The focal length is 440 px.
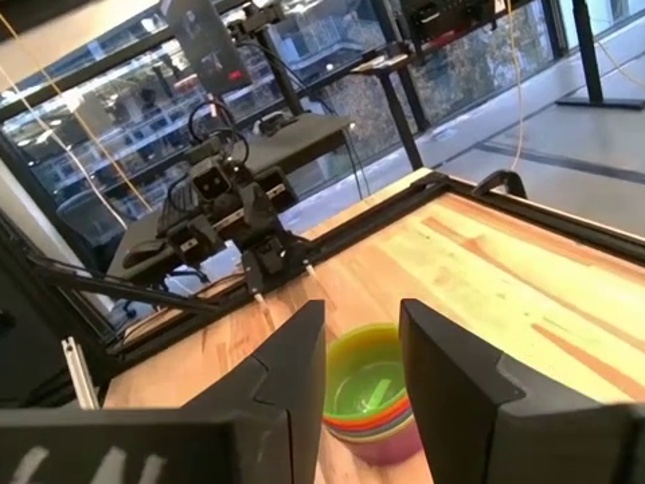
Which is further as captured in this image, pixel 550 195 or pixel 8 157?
pixel 8 157

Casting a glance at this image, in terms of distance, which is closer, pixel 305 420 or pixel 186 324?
pixel 305 420

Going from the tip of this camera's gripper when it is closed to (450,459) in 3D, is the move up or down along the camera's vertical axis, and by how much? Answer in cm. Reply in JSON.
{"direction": "down", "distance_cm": 1.8}

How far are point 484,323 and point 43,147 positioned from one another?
3.739 metres

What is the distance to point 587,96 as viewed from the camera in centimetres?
327.8

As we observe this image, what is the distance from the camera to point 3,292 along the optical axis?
2.828 ft

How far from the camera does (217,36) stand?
110.9 centimetres

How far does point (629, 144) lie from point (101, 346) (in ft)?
9.244

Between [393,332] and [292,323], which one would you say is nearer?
[292,323]

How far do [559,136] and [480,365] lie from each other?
11.002 ft

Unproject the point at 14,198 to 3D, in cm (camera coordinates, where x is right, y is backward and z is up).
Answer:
(-226.2, -317.5, 32.0)

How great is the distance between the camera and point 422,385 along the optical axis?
86 millimetres

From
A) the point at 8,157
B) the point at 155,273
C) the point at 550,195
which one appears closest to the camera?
the point at 155,273

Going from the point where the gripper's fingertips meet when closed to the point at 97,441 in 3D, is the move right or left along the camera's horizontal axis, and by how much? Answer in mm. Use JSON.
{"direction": "left", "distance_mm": 30}

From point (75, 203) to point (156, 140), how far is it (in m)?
0.797

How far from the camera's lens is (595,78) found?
120.07 inches

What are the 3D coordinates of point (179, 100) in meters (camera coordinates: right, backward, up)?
(-1.125, -3.417, 1.115)

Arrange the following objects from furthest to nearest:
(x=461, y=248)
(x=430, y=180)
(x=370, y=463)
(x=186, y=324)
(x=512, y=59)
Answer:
1. (x=512, y=59)
2. (x=430, y=180)
3. (x=186, y=324)
4. (x=461, y=248)
5. (x=370, y=463)

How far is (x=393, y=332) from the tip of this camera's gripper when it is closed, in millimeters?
343

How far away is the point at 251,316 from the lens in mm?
759

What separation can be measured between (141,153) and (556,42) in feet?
12.329

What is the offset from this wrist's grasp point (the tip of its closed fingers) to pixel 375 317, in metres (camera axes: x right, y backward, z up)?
(0.062, -0.492, -0.086)

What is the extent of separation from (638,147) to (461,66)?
69.80 inches

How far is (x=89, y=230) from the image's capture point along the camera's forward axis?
11.364ft

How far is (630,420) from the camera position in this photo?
3.5 centimetres

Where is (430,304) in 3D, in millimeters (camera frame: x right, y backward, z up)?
(144, -576, -83)

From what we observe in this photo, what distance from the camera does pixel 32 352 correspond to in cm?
88.2
